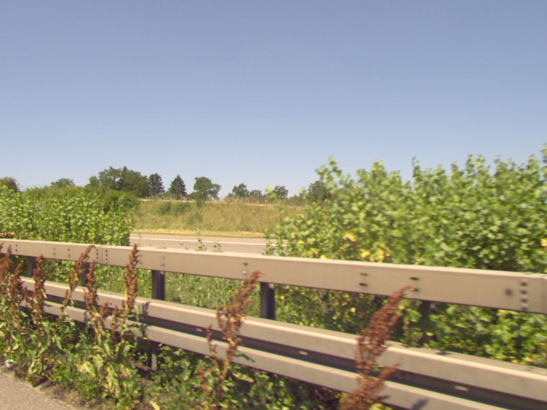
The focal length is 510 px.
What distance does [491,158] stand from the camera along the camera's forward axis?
167 inches

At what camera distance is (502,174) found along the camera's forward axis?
13.5 feet

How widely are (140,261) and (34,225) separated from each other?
1.64m

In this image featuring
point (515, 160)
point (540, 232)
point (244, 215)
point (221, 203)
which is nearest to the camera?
point (515, 160)

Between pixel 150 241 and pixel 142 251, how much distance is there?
0.39 meters

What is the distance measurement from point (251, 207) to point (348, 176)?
35280 mm

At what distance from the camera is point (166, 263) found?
782cm

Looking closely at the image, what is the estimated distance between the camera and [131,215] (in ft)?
27.7

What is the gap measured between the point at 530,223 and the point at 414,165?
23.0 meters

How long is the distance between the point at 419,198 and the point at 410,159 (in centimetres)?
45

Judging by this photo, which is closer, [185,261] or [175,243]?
[175,243]

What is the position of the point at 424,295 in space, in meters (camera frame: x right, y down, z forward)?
(0.85, 0.50, 2.87)

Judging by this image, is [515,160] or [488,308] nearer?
[488,308]

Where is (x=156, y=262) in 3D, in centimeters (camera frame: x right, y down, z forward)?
(-173, 83, 751)

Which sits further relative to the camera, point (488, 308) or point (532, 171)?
point (532, 171)

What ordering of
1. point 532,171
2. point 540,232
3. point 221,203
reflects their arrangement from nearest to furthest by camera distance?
point 532,171 → point 540,232 → point 221,203

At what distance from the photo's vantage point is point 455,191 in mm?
4164

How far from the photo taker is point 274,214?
35039 mm

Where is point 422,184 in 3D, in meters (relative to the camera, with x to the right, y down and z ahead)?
(1.39, -0.19, 4.75)

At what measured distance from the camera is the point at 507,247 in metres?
20.4

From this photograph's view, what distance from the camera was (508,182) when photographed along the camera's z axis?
3.96 metres

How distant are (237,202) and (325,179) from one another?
36.1 meters

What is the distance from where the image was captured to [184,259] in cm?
660
